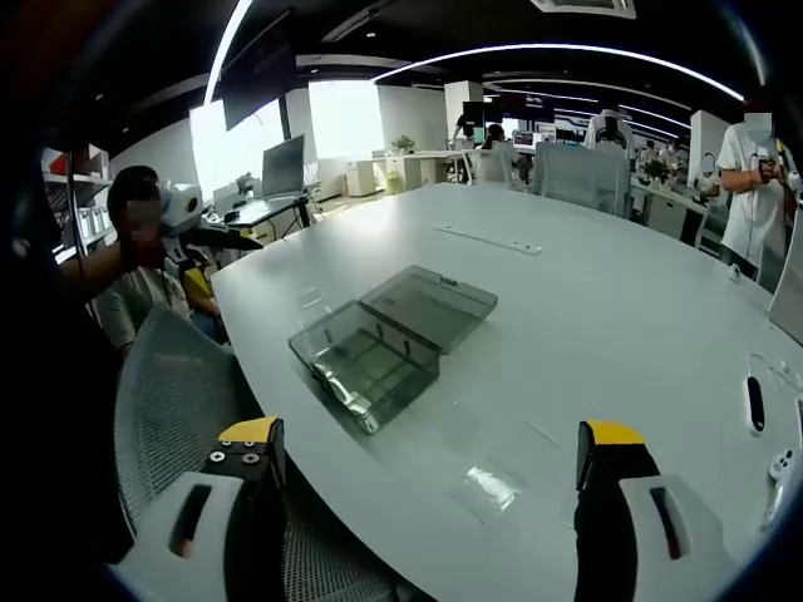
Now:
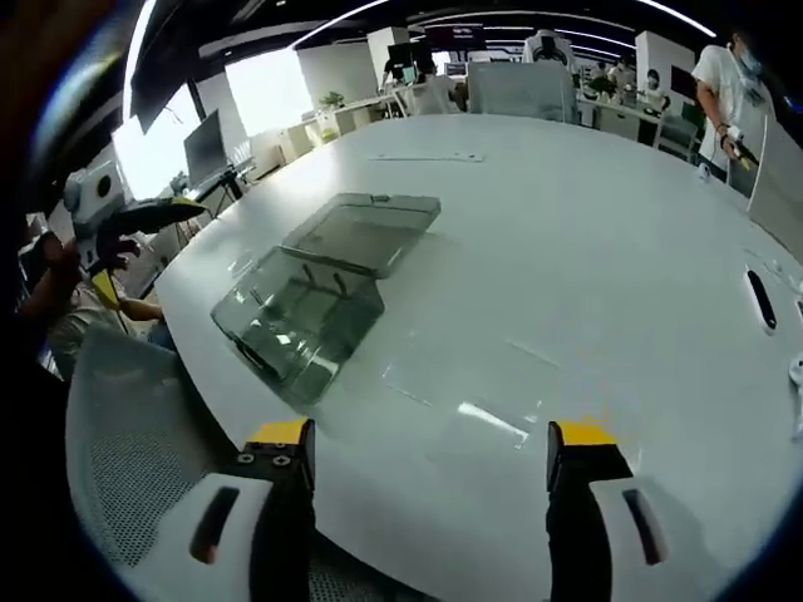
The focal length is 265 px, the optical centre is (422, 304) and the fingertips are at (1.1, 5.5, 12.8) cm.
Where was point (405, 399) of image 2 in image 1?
[444, 447]
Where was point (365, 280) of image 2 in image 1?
[431, 353]
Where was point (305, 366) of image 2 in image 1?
[370, 408]
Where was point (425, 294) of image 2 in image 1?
[473, 371]
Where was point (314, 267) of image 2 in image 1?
[386, 329]
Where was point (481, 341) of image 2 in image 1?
[508, 417]
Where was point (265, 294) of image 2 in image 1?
[336, 336]
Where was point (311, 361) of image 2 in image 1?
[376, 405]
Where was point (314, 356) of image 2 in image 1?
[379, 402]
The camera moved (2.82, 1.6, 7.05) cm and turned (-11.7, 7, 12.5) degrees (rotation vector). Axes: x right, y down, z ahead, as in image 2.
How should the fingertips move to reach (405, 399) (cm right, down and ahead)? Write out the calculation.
Match in image 1: (444, 447)
Lens distortion: too large to triangulate
Depth by eye ≈ 18.3 cm
Right of the camera ≈ -1.2 cm
Down from the camera ≈ 6.9 cm
Offset = (right, down, depth) − fingertips = (-1.2, 6.9, 18.3) − (1.1, 5.5, 12.8) = (-2.3, 1.4, 5.5) cm
If I closed now, would that point be between the fingertips? no
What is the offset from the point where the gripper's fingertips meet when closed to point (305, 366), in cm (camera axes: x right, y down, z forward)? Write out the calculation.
Match in image 1: (370, 408)
Lens distortion: too large to triangulate
Depth by eye ≈ 16.7 cm
Right of the camera ≈ -8.1 cm
Down from the camera ≈ 4.3 cm
Offset = (right, down, depth) − fingertips = (-8.1, 4.3, 16.7) − (1.1, 5.5, 12.8) = (-9.2, -1.2, 3.9) cm
If I closed now, would that point be between the fingertips? no
